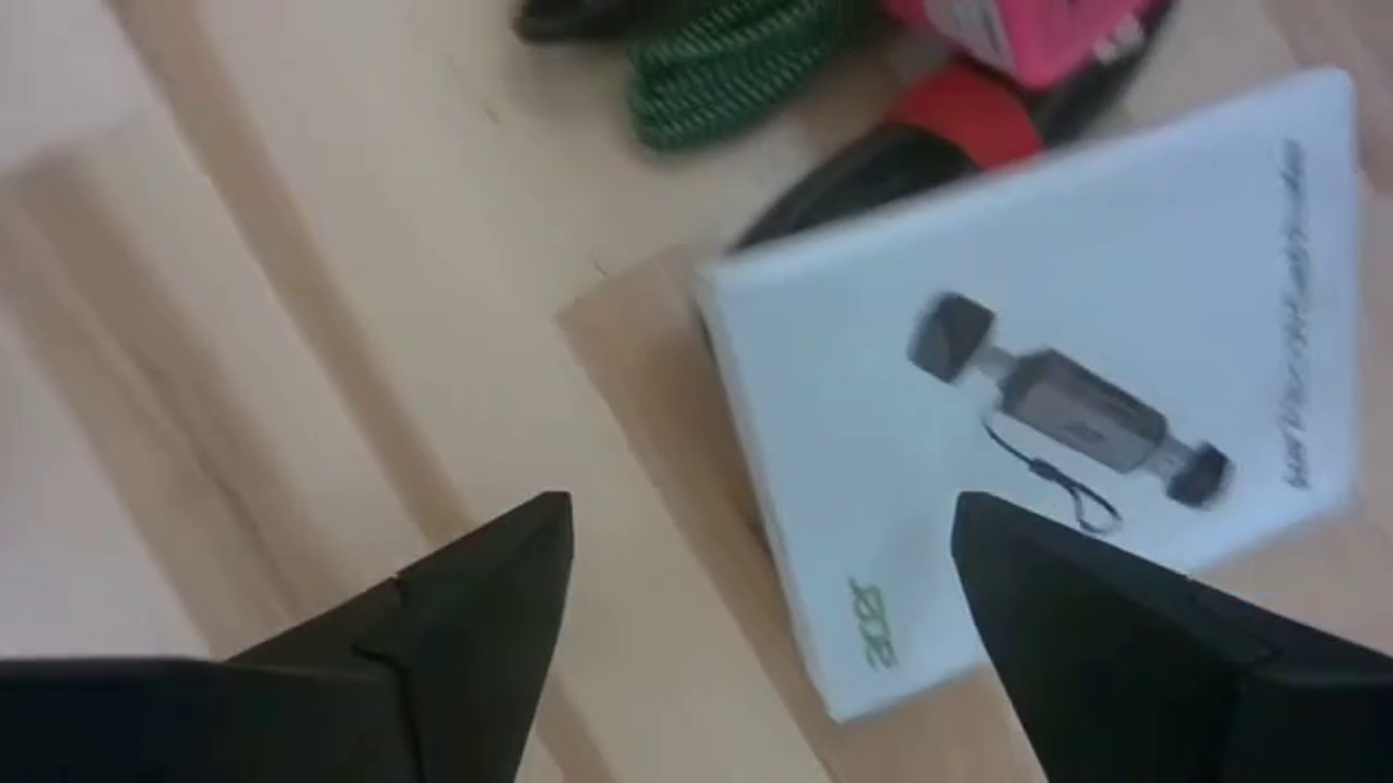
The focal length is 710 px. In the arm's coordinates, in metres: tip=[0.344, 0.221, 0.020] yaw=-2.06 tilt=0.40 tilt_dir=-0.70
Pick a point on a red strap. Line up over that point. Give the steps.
Red strap: at (960, 105)
Spot straight below the gripper: (763, 511)
Offset right in the picture ~ 0.038 m
Offset up in the picture ~ 0.073 m
Picture right, in the arm's axes = (cos(yaw), sin(yaw)) = (cos(-2.06), sin(-2.06)) = (-0.470, -0.883)
Picture up, in the arm's axes = (-sin(yaw), cos(yaw)) = (0.883, -0.470)
Move = offset right * picture right + offset up * picture up = 0.038 * (-0.470, -0.883) + 0.073 * (0.883, -0.470) = (0.047, -0.068) m
Target = tip + move = (0.344, 0.221) + (0.047, -0.068) = (0.391, 0.153) m
Distance to move = sqrt(0.047**2 + (-0.068)**2) = 0.083 m
Lined up before moving (within 0.02 m)? 0.083 >= 0.02, so no
